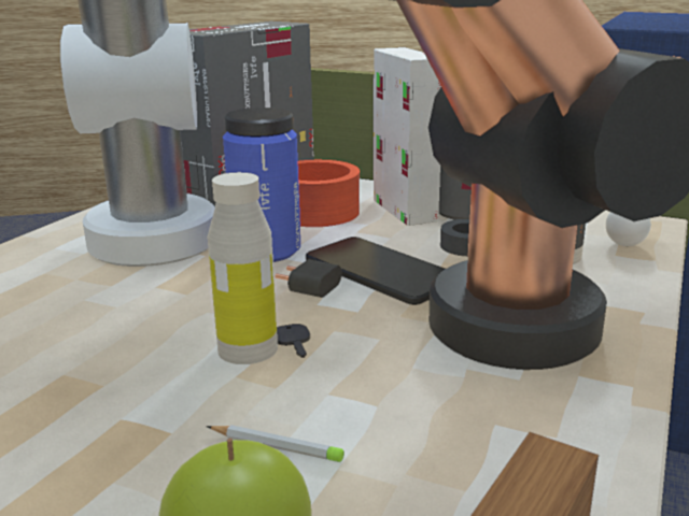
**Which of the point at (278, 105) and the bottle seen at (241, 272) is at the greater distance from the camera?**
the point at (278, 105)

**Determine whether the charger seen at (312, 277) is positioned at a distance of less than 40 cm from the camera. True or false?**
false

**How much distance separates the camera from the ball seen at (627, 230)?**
69.0 cm

